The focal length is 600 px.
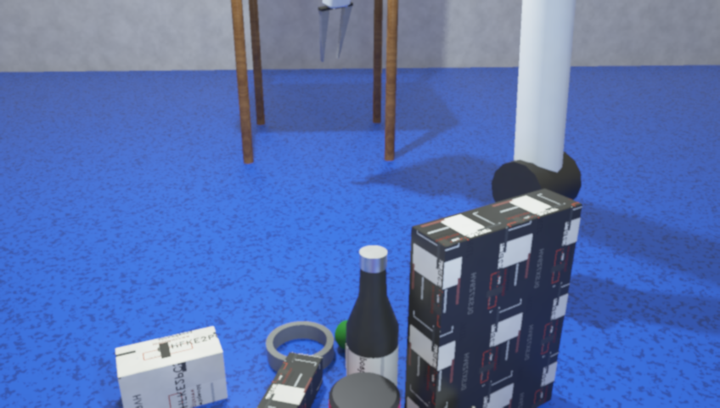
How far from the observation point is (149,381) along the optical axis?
712 mm

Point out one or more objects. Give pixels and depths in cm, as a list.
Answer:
- box (172, 371): 72.1 cm
- bottle (373, 320): 64.9 cm

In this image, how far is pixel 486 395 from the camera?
0.68 meters

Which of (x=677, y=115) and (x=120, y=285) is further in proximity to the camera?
(x=677, y=115)

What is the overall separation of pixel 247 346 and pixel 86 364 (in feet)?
0.72

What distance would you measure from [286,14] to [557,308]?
7.690ft

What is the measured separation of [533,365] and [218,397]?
392mm

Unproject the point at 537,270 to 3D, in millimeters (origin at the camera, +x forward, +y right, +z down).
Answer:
(654, 194, 73)

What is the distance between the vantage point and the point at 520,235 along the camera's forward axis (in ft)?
2.03

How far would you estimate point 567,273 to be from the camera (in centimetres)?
68.7

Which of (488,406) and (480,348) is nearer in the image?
(480,348)

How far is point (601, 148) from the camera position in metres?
1.73

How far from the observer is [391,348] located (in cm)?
66.4

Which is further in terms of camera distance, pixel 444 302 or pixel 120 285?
pixel 120 285

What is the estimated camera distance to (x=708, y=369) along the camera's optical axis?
2.695 ft

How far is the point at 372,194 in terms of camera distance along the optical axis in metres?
1.40

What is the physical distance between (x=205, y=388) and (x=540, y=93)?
60.5 centimetres

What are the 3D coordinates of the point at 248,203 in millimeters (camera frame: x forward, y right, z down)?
(1350, -251, -1)
